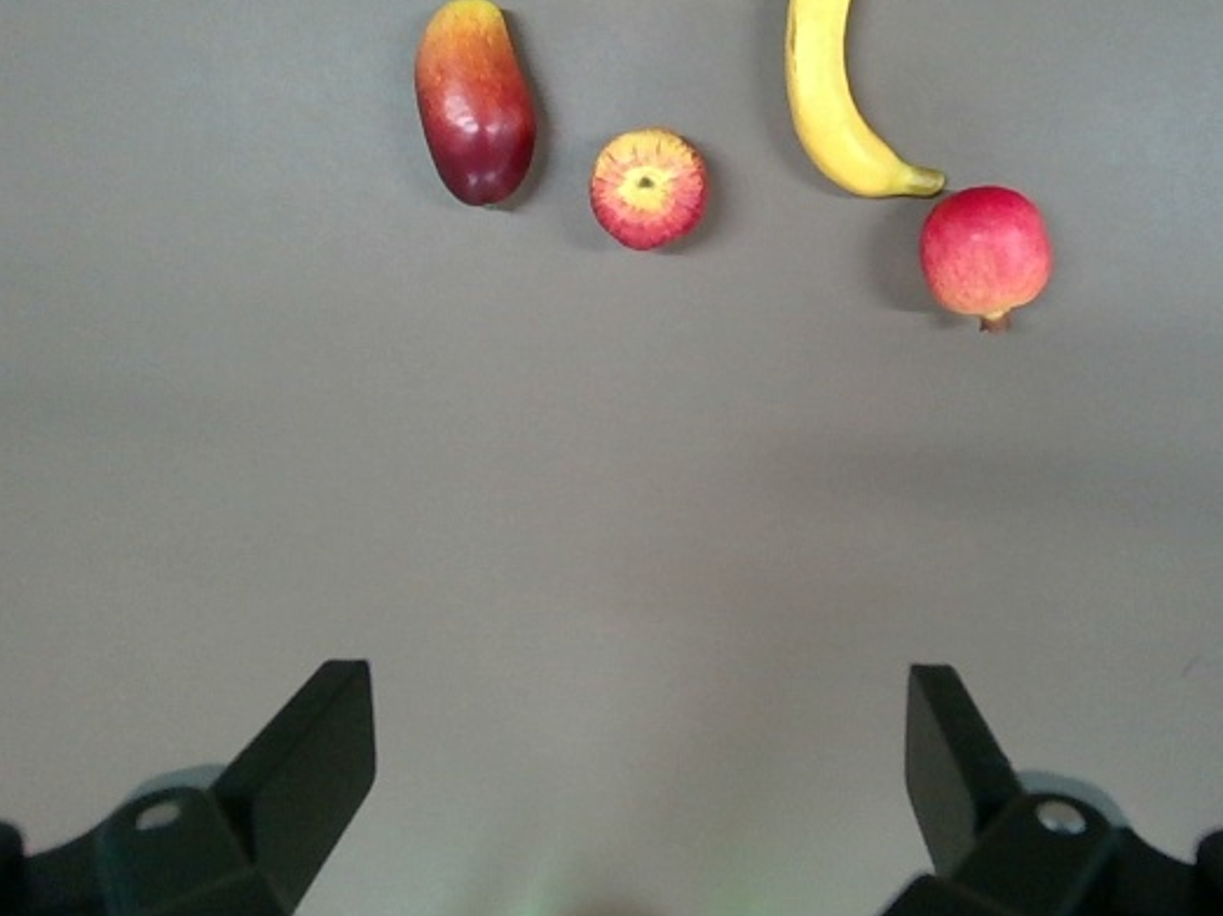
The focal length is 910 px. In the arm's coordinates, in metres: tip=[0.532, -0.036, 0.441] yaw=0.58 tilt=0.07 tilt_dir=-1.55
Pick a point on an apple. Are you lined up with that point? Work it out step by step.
Apple: at (650, 183)
Spot straight below the gripper: (706, 361)
Offset right in the picture ≈ -0.029 m
Offset up in the picture ≈ 0.114 m
Picture right, in the arm's axes = (cos(yaw), sin(yaw)) = (cos(0.58), sin(0.58)) = (0.836, 0.548)
Picture up, in the arm's axes = (-sin(yaw), cos(yaw)) = (-0.548, 0.836)
Move = offset right × picture right + offset up × picture up = -0.029 × (0.836, 0.548) + 0.114 × (-0.548, 0.836) = (-0.087, 0.079) m
New position = tip + move = (0.532, -0.036) + (-0.087, 0.079) = (0.445, 0.043) m
Length of the move = √((-0.087)² + 0.079²) = 0.118 m
Lined up (within 0.02 m)? 0.118 ≥ 0.02, so no
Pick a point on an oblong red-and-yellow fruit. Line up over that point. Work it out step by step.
Oblong red-and-yellow fruit: at (479, 113)
Spot straight below the gripper: (706, 361)
Offset right in the picture ≈ -0.129 m
Offset up in the picture ≈ 0.157 m
Picture right, in the arm's axes = (cos(yaw), sin(yaw)) = (cos(0.58), sin(0.58)) = (0.836, 0.548)
Picture up, in the arm's axes = (-sin(yaw), cos(yaw)) = (-0.548, 0.836)
Move = offset right × picture right + offset up × picture up = -0.129 × (0.836, 0.548) + 0.157 × (-0.548, 0.836) = (-0.194, 0.061) m
New position = tip + move = (0.532, -0.036) + (-0.194, 0.061) = (0.338, 0.025) m
Length of the move = √((-0.194)² + 0.061²) = 0.203 m
Lined up to begin with (within 0.02 m)? 0.203 ≥ 0.02, so no
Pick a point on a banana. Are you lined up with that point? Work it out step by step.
Banana: at (837, 137)
Spot straight below the gripper: (706, 361)
Offset right in the picture ≈ 0.081 m
Offset up in the picture ≈ 0.140 m
Picture right, in the arm's axes = (cos(yaw), sin(yaw)) = (cos(0.58), sin(0.58)) = (0.836, 0.548)
Picture up, in the arm's axes = (-sin(yaw), cos(yaw)) = (-0.548, 0.836)
Move = offset right × picture right + offset up × picture up = 0.081 × (0.836, 0.548) + 0.140 × (-0.548, 0.836) = (-0.009, 0.161) m
New position = tip + move = (0.532, -0.036) + (-0.009, 0.161) = (0.523, 0.125) m
Length of the move = √((-0.009)² + 0.161²) = 0.161 m
Lined up (within 0.02 m)? 0.161 ≥ 0.02, so no
